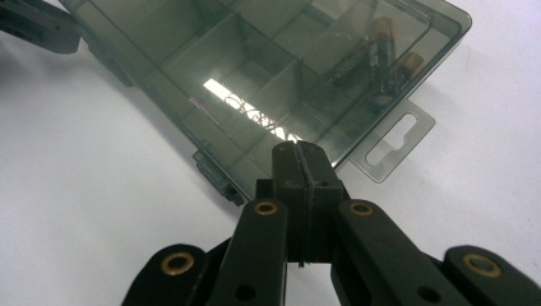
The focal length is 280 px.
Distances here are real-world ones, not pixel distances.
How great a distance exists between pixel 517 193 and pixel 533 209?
0.40 inches

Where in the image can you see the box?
(254,83)

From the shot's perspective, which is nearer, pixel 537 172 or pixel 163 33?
pixel 537 172

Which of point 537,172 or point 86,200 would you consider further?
point 86,200

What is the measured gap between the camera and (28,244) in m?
0.17

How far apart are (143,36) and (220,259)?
184 millimetres

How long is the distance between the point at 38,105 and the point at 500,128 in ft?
1.01

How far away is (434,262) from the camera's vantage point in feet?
0.20

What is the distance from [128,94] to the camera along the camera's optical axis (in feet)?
0.65

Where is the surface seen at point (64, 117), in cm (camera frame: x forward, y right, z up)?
(19.9, -14.8, 2.5)

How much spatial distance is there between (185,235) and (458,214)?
15.0 cm

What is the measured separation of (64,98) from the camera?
204 mm

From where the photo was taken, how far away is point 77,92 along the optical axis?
0.672 feet

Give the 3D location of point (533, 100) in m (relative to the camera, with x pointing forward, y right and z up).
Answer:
(0.160, 0.153, 0.031)

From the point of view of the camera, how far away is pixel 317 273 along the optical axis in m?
0.14

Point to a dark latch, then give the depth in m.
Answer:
[220,176], 0.143 m

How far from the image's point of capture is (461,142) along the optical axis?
6.19 inches

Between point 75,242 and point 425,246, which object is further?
point 75,242

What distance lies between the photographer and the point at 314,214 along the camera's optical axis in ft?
0.26
